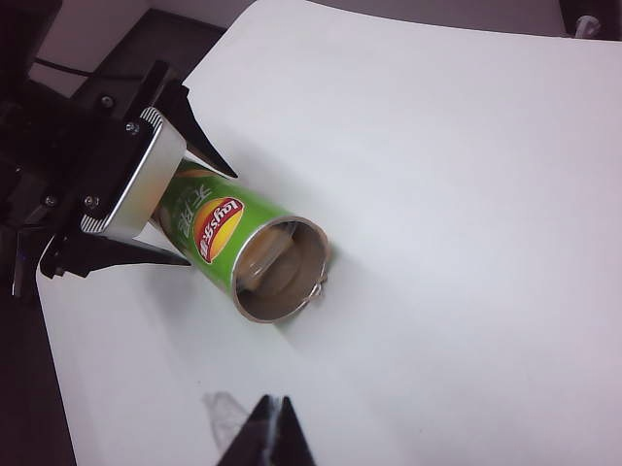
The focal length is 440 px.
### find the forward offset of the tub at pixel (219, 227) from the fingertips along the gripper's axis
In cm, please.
about 15.8 centimetres

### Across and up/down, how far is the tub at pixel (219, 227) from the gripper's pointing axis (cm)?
5.1 centimetres to the left, 5.1 centimetres down

